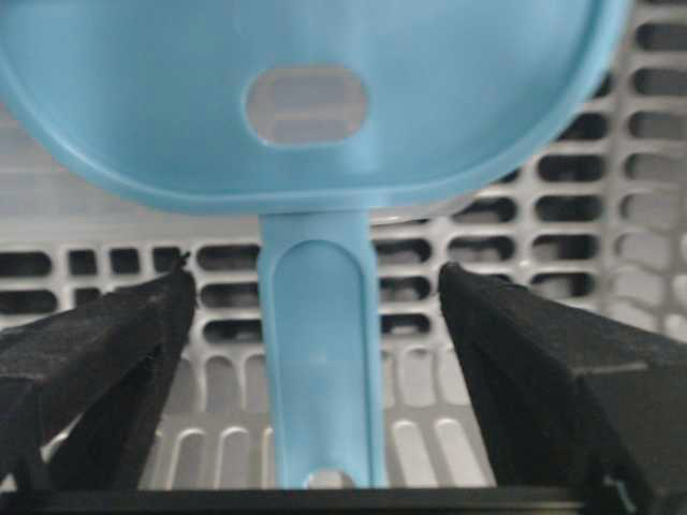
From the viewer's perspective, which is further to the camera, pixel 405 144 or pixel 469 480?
pixel 469 480

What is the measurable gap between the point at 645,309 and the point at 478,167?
0.427 feet

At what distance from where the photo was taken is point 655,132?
212mm

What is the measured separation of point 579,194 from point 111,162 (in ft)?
0.496

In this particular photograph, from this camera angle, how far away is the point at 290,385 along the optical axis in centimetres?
14.7

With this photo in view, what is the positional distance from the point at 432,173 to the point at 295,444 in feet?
0.219

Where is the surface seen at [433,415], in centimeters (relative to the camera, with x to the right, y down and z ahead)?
(3.4, 5.4, 22.7)

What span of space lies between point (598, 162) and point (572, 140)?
0.038 ft

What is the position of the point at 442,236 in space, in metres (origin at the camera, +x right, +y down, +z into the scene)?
(0.036, -0.005, 0.221)

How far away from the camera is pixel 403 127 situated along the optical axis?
0.135m

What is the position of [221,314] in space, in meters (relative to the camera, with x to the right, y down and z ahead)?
(-0.036, 0.021, 0.228)

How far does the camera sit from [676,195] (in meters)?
0.217

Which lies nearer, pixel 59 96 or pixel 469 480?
pixel 59 96

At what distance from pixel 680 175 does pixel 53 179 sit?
0.183 metres

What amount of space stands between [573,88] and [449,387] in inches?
5.16

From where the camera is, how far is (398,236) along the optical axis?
221 mm

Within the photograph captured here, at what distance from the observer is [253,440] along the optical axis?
0.729ft

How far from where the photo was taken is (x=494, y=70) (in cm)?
13.2

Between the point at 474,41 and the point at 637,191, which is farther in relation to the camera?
the point at 637,191

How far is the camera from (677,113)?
20.9cm

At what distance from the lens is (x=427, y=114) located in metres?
0.134
